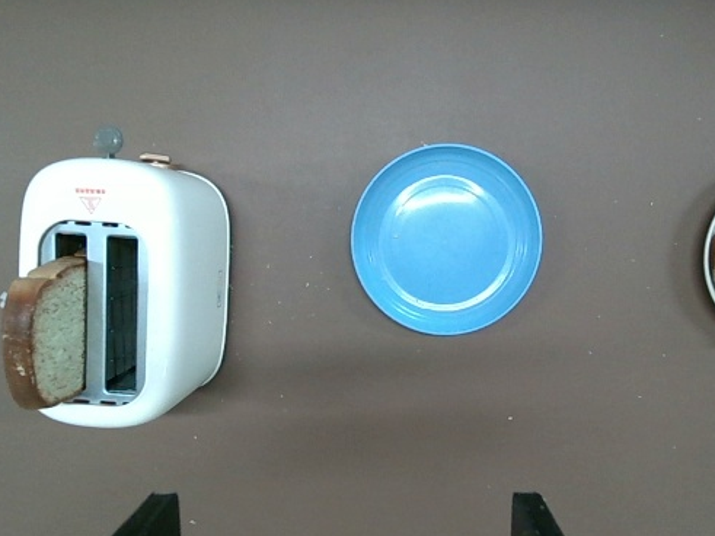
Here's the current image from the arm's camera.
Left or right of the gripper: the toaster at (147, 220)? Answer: Left.
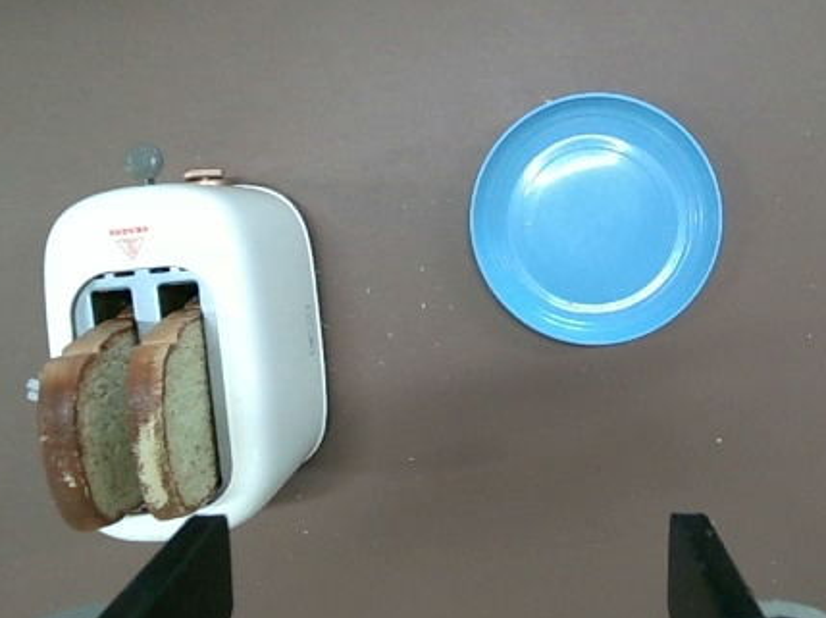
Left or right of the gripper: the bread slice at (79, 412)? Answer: Left.
